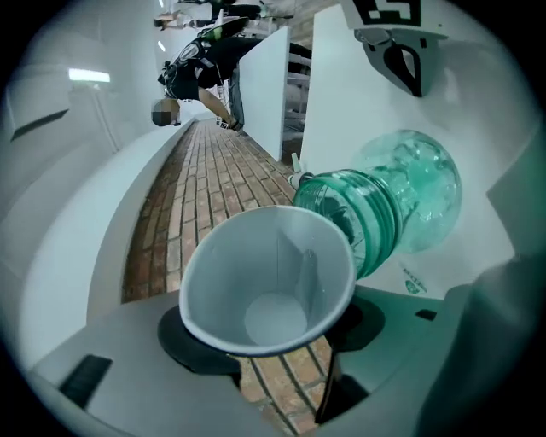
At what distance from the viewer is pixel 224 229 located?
9.3 centimetres

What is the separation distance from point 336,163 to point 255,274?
31.9 centimetres

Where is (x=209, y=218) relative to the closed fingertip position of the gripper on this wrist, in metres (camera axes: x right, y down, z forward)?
(-0.224, -0.050, 0.320)

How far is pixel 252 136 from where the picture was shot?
841 millimetres

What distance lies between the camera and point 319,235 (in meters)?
0.090

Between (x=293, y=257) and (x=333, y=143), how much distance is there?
31.1 centimetres

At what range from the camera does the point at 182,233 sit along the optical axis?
386 millimetres

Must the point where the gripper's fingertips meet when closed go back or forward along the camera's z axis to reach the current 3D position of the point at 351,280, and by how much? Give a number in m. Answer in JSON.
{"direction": "back", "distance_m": 0.052}

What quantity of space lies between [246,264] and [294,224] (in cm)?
5.1

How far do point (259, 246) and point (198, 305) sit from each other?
6.2 centimetres

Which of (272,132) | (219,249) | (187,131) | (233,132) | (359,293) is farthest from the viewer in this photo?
(187,131)

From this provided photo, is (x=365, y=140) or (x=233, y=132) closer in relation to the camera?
(x=365, y=140)

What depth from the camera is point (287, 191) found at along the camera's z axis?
0.517 meters

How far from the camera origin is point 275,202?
0.474 m

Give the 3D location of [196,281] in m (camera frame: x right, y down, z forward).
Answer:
(-0.048, 0.041, 0.072)

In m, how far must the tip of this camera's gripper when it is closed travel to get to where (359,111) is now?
0.324

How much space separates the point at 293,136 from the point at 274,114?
13.9 cm

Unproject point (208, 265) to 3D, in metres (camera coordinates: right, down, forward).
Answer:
(-0.044, 0.034, 0.083)

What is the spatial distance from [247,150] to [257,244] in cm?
89.0

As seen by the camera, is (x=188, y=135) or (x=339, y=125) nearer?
(x=339, y=125)

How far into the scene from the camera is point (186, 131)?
1.680 m

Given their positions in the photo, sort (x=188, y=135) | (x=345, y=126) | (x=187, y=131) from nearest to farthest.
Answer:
(x=345, y=126) < (x=188, y=135) < (x=187, y=131)

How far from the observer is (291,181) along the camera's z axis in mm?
419

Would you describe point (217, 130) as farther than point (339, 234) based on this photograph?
Yes

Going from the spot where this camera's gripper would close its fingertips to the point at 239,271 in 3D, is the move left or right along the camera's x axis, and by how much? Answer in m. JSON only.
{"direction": "left", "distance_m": 0.034}

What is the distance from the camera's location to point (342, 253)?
2.83 inches

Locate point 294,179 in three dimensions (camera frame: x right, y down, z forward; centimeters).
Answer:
(7.5, -11.8, 39.5)
